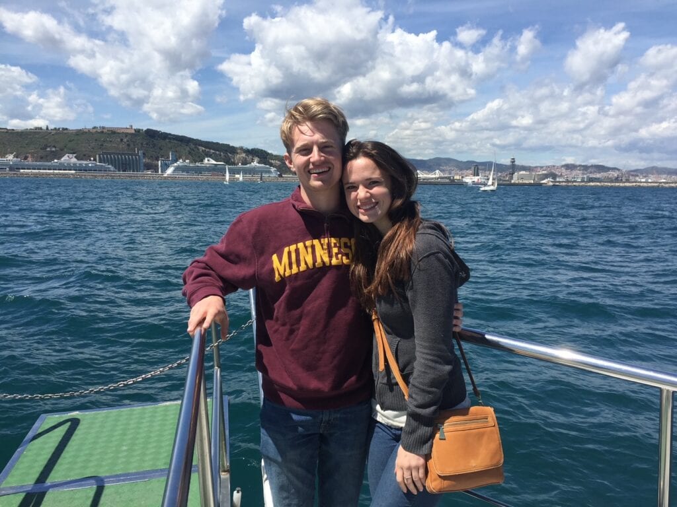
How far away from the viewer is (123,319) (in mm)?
10008

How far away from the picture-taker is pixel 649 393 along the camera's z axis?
295 inches

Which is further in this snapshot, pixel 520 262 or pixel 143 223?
pixel 143 223

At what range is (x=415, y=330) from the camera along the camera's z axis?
5.78ft

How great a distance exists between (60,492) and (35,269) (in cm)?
1325

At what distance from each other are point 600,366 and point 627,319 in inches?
431

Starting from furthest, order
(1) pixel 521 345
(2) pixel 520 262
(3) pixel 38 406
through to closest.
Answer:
(2) pixel 520 262, (3) pixel 38 406, (1) pixel 521 345

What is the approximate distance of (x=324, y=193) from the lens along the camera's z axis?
2.16m

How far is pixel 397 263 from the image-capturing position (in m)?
1.79

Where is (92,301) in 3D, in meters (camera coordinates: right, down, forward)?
(-5.90, 1.15, 11.25)

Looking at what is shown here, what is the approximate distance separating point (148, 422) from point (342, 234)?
11.4 ft

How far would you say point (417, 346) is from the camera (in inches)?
69.4

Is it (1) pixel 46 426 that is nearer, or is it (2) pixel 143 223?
(1) pixel 46 426

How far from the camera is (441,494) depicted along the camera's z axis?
191cm

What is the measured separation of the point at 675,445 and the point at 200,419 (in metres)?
6.94

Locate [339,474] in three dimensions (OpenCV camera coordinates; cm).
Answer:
(0, 105, 223)

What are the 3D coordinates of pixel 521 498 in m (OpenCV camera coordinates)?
(1.97, 2.64, 5.07)

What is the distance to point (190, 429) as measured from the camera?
1229mm

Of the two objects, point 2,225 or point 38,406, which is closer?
point 38,406

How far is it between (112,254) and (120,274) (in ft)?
12.4

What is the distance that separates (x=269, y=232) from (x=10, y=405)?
20.7ft

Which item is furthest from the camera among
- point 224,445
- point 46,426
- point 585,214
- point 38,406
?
point 585,214

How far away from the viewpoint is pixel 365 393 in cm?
220
